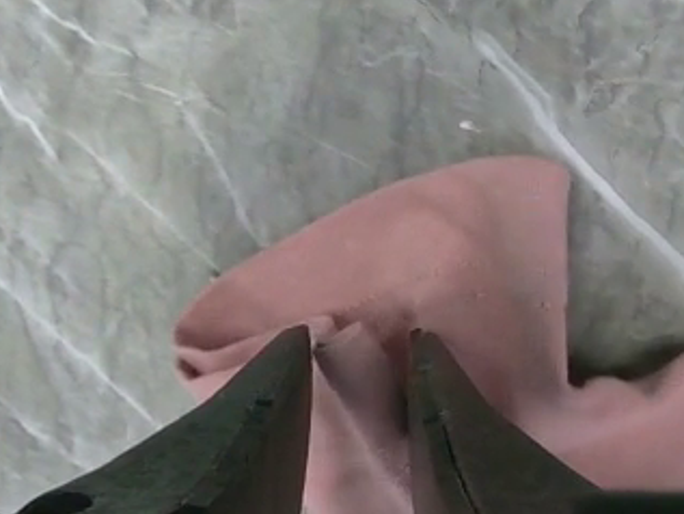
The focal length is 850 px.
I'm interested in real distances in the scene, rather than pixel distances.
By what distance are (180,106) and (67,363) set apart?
83 mm

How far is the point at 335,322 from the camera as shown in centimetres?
16.3

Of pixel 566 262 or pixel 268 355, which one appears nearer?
pixel 268 355

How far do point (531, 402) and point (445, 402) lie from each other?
2.16 inches

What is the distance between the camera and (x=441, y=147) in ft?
0.508

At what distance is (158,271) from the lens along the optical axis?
19.3 cm

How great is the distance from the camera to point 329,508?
0.172 metres

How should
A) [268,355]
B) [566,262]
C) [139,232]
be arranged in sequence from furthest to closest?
[139,232]
[566,262]
[268,355]

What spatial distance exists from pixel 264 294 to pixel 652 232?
2.94 inches

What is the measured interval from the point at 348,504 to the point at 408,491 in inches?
0.55

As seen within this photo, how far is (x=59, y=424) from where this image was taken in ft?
0.757

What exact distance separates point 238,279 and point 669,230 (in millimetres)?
83

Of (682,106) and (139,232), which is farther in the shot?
(139,232)

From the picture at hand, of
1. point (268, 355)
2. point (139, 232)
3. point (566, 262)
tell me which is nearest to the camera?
point (268, 355)

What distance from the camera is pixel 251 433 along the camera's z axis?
3.91 inches

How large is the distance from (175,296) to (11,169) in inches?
1.84

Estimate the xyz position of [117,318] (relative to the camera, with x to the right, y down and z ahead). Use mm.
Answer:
(-53, 15, 205)

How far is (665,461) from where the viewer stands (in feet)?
0.498

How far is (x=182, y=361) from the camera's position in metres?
0.176

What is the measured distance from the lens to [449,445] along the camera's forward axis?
0.092 m

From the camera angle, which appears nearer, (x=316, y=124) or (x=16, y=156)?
(x=316, y=124)

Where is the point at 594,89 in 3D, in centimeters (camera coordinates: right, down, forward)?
(4.2, -2.8, 14.0)

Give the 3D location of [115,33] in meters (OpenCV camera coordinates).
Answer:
(-0.044, -0.044, 0.169)
